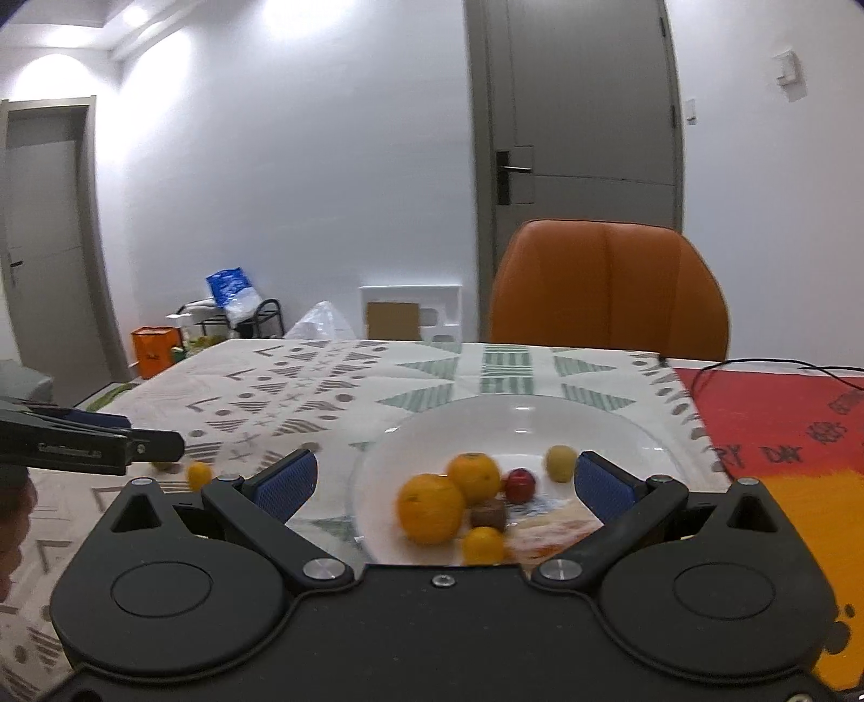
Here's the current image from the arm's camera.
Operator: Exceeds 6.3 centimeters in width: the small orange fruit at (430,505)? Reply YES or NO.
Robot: NO
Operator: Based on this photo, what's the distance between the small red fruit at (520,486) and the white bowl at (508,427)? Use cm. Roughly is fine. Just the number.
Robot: 7
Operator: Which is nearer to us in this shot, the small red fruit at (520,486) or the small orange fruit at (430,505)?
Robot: small orange fruit
